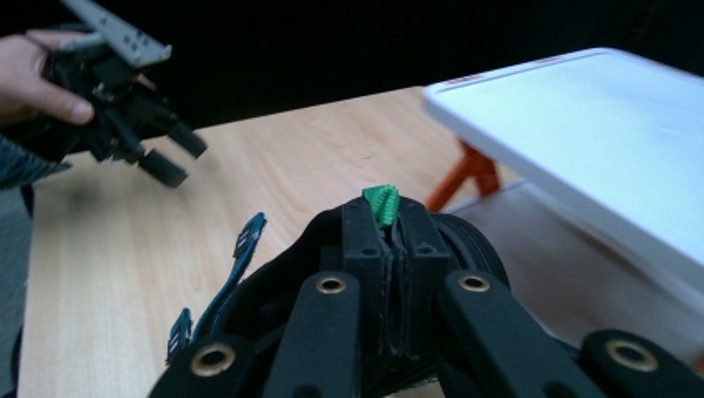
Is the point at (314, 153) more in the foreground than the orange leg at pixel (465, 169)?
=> no
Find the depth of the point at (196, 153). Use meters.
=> 0.41
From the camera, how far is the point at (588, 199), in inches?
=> 7
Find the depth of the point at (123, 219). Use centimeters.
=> 37
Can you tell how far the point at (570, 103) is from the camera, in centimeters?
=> 26
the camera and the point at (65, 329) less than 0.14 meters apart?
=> no
